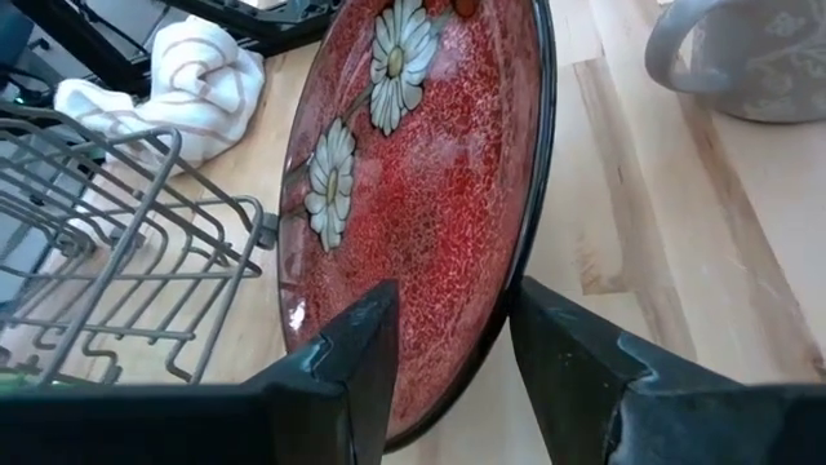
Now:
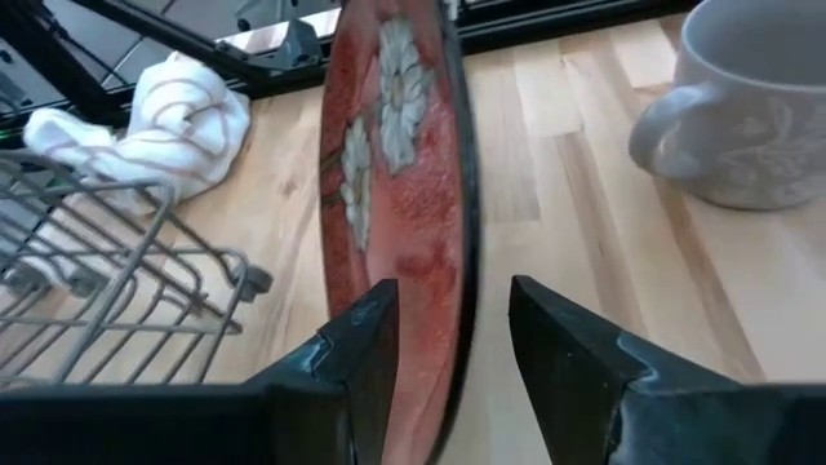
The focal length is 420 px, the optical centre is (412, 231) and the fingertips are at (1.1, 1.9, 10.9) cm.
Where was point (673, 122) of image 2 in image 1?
[692, 27]
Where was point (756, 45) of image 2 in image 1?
out of view
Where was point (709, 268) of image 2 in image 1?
[737, 188]
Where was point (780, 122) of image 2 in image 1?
[818, 12]
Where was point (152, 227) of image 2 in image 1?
[162, 174]
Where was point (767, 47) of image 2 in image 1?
out of view
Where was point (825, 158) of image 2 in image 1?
out of view
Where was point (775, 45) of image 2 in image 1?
out of view
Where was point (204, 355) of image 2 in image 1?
[230, 298]
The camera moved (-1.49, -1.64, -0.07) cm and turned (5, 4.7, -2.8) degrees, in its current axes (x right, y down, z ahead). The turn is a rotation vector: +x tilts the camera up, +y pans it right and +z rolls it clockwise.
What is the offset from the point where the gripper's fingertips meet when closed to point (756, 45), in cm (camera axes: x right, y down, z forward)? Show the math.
Match in image 1: out of view, so can't triangulate
Depth: about 24.1 cm
Right of the camera: about 20.1 cm
Down from the camera: about -10.8 cm
Offset = (right, down, depth) - fingertips = (20.1, -10.8, 24.1) - (1.1, 1.9, 10.9) = (19.0, -12.7, 13.2) cm
Between the fingers? no
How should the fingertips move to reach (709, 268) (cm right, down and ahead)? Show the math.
Match in image 1: (737, 188)
Lens distortion: small
Without the rotation = (737, 188) rotated by (-5, -4.7, 2.8) degrees = (685, 240)
Parallax in y = 240 - 268 = -28 px
Pixels from centre = 240 - 231 = 9 px
Depth = (focal length * move down - pixels from centre * move ahead) / parallax = (420 * (-1.64) - 9 * (-0.07)) / (-28) = (-688.8 - (-0.63)) / (-28) = -688.17 / (-28) = 24.6 cm
Right of the camera: about 17.6 cm
Down from the camera: about 2.2 cm
Offset = (right, down, depth) - fingertips = (17.6, 2.2, 24.6) - (1.1, 1.9, 10.9) = (16.5, 0.3, 13.7) cm
Between the fingers? no
